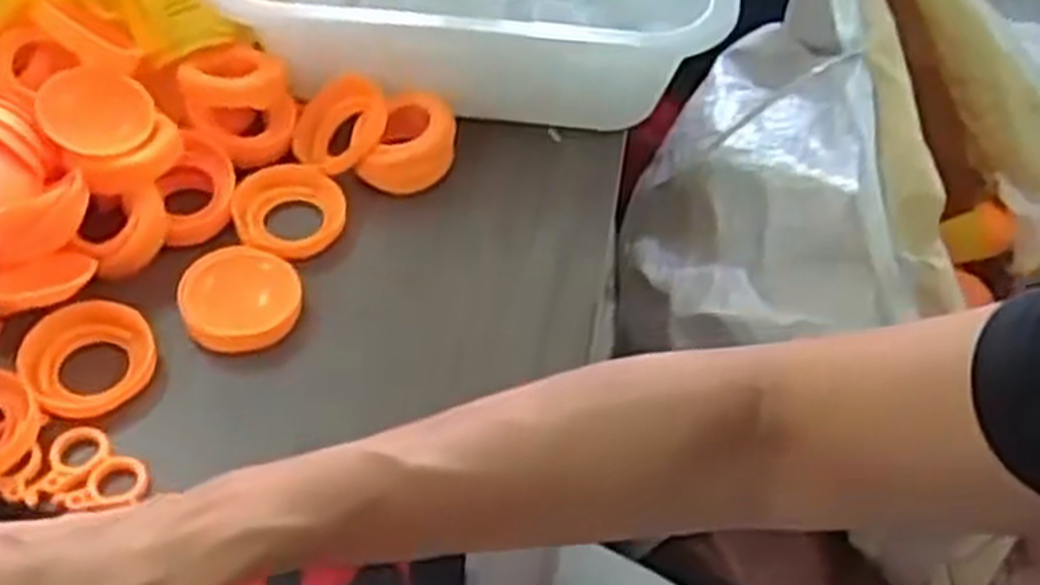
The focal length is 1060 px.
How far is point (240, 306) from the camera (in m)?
0.514
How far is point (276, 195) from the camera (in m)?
0.562
